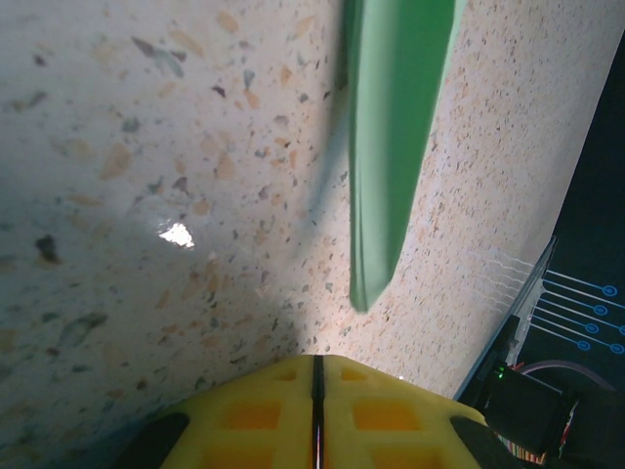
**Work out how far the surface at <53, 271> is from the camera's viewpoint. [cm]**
4.4cm.

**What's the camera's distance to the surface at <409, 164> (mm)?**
81mm.

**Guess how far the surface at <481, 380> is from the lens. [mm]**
360mm.

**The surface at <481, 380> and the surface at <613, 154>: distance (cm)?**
37.2cm.

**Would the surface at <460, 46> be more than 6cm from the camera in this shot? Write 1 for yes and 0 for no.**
1

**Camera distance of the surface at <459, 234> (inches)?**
6.6in.

